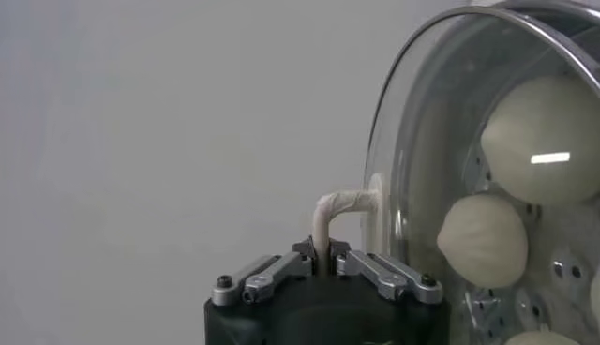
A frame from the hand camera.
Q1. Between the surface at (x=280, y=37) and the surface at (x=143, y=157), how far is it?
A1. 30.0 cm

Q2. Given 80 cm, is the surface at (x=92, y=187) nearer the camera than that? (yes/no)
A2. yes

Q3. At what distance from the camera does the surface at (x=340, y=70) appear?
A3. 51.9 cm

